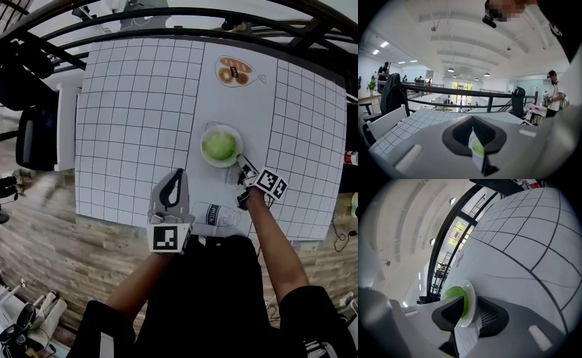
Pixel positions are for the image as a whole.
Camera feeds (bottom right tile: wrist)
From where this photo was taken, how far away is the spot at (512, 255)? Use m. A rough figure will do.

0.08 m

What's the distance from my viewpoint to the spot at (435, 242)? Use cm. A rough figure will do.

46 cm

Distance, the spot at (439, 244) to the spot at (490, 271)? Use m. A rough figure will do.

0.58 m

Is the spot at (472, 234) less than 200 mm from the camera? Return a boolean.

False

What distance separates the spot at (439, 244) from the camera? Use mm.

477 mm

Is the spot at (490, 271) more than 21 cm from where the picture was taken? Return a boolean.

False

